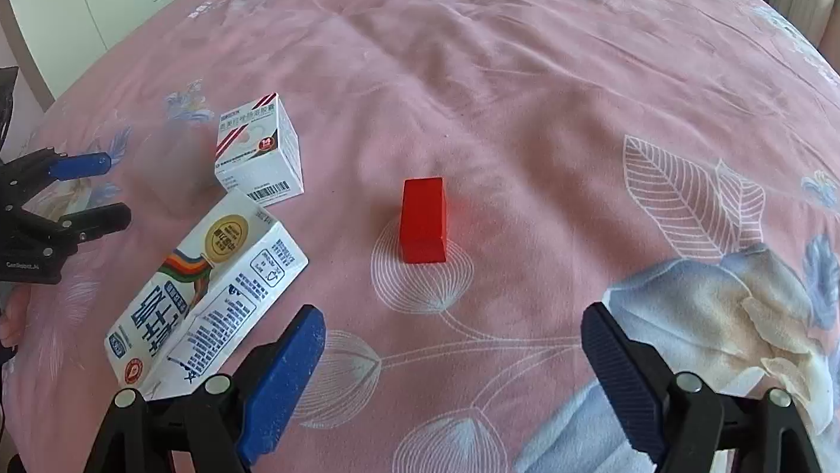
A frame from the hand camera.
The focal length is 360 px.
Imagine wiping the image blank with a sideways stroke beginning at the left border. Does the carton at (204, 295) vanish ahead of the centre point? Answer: yes
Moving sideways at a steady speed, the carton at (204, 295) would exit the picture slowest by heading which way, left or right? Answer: right
